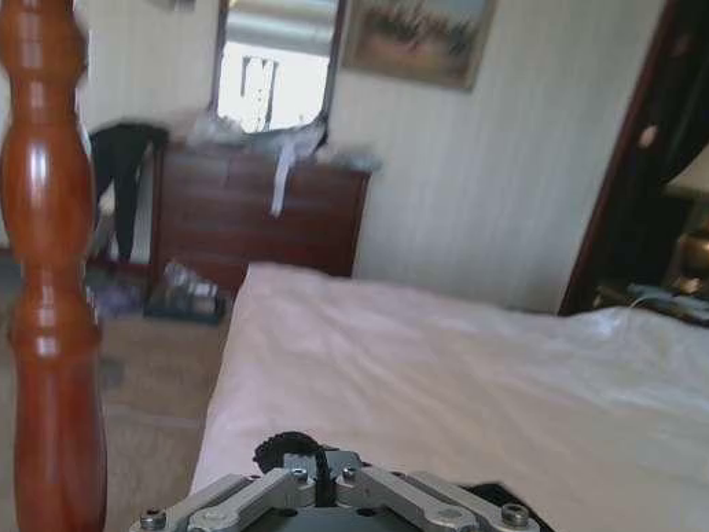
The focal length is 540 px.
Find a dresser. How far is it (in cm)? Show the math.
Location: (216, 226)
Endpoints: (155, 208), (356, 239)
Size in pixels = √((356 − 155)² + (239 − 208)²) = 203 px
Actual size ≈ 113.5 cm
Depth = focal length × actual size ÷ size in pixels = 540 × 113.5 ÷ 203 = 301.9 cm
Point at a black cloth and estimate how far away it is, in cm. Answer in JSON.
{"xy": [121, 145], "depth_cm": 254.6}
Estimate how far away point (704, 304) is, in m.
2.185
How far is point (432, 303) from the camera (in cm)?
159.0
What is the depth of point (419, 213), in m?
3.504
